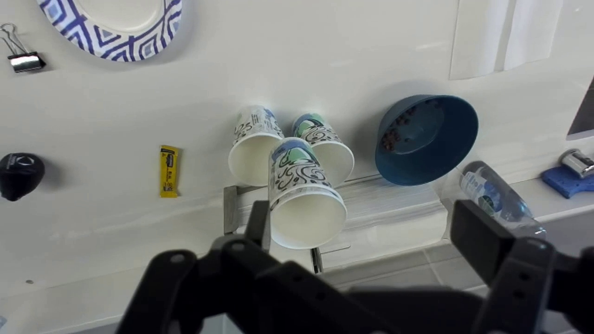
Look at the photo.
- more remote of the patterned paper plate near (125, 44) and pixel (397, 181): pixel (397, 181)
- depth diff pixel (138, 112) - pixel (385, 316): 423 mm
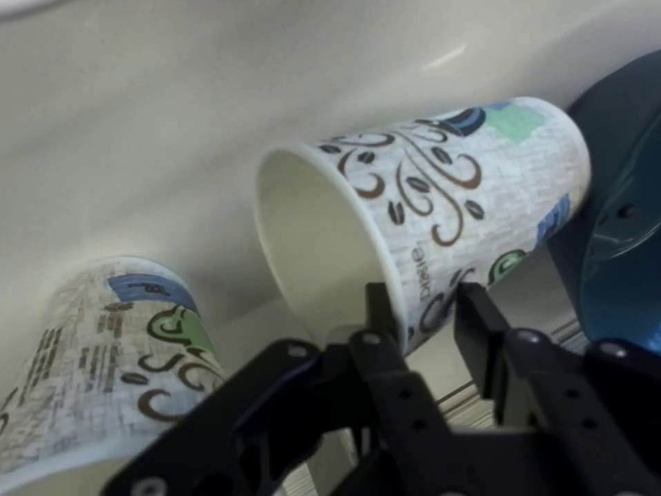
- more remote of the tipped paper cup near (441, 173) and pixel (518, 375): the tipped paper cup near (441, 173)
- depth diff pixel (285, 233) - pixel (567, 430): 115 mm
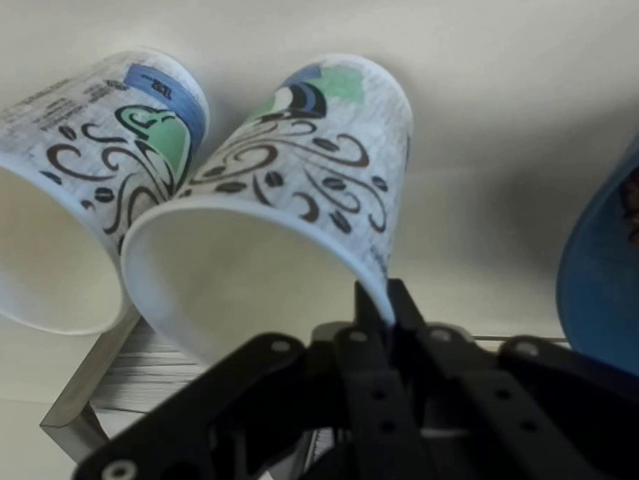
- more remote of the blue bowl near (604, 309) and the white paper cup near (316, 153): the blue bowl
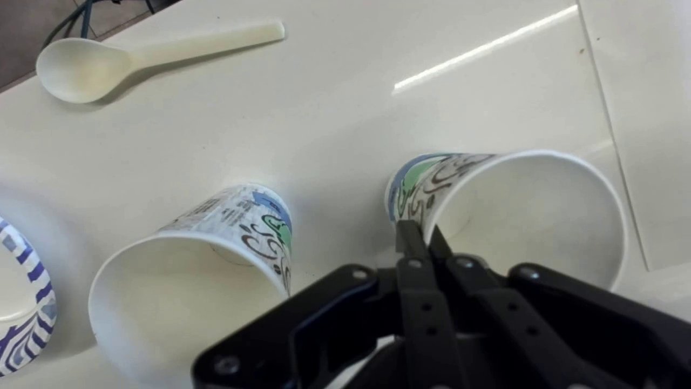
- more remote of pixel (40, 123) and pixel (263, 263): pixel (40, 123)
